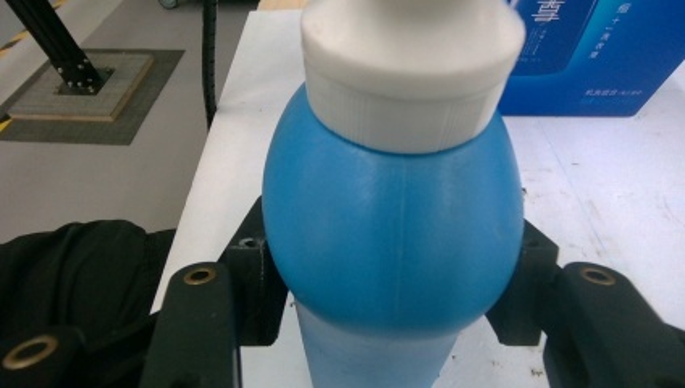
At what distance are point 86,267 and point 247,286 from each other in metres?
0.357

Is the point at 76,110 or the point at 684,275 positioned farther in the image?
the point at 76,110

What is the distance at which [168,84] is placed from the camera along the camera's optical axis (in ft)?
4.697

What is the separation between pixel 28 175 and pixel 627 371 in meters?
1.539

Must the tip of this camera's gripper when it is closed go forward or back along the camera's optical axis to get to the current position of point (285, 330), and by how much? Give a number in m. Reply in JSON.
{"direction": "forward", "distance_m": 0.097}

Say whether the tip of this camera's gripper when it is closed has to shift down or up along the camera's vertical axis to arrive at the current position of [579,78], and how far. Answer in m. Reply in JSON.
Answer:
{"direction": "up", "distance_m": 0.101}

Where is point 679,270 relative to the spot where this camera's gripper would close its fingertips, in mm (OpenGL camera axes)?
(210, -44, -115)

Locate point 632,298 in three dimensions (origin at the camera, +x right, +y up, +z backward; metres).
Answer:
(0.050, -0.018, -0.060)

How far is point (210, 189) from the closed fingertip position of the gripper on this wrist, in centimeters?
19.7

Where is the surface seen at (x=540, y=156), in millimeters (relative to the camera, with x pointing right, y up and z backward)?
(165, 31, -290)

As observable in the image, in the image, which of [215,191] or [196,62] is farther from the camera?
[196,62]

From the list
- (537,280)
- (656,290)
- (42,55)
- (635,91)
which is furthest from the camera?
(42,55)

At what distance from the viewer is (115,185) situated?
1.121m

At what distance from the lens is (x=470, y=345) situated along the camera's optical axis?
20.2 centimetres

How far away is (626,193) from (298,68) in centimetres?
31.3

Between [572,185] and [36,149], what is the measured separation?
1577 mm

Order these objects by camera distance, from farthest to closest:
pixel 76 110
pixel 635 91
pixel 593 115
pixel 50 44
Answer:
pixel 76 110 → pixel 50 44 → pixel 593 115 → pixel 635 91

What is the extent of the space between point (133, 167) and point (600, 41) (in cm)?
127.0

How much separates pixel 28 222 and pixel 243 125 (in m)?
1.124

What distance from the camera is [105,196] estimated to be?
1.095m

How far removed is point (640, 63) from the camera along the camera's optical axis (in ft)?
0.894

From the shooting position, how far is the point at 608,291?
2.40 inches

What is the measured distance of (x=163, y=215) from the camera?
1.045 m

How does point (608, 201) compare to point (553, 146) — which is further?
point (553, 146)

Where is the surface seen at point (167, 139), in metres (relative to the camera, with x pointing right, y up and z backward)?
(-0.619, 0.190, -1.239)

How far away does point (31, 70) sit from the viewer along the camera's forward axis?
1.461 m

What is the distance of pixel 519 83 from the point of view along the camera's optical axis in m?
0.290
